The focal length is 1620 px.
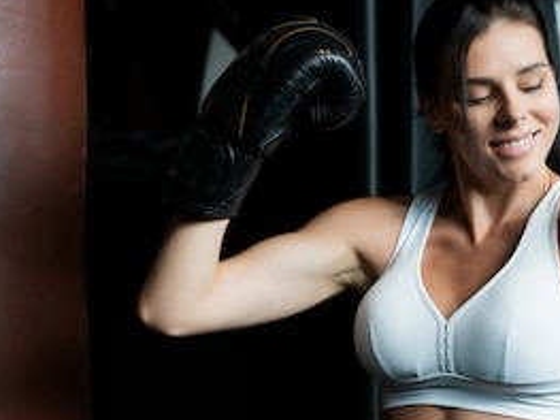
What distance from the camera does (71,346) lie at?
2.12m

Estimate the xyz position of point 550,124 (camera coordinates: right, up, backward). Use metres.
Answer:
(0.33, 0.10, -1.94)

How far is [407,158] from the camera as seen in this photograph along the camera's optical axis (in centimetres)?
250

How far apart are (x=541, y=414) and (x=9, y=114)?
2.46 ft

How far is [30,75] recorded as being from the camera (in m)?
2.05

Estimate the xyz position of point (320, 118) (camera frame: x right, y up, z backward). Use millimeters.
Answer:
(50, 114, -2012)

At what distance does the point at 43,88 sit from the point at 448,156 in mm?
539

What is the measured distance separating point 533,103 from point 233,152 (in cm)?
36

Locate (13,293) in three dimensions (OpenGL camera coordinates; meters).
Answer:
(-0.33, -0.10, -2.05)

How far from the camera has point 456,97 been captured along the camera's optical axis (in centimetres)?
196

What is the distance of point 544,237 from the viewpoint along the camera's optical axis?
1925 millimetres

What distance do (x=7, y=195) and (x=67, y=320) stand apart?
0.19 m

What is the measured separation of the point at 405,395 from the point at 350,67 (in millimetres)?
407

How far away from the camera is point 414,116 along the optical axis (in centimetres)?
250

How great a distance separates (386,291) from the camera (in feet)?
6.49

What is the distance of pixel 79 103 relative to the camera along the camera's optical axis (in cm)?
215

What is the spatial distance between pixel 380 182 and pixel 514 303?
68 cm

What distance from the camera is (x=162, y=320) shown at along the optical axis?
6.79ft
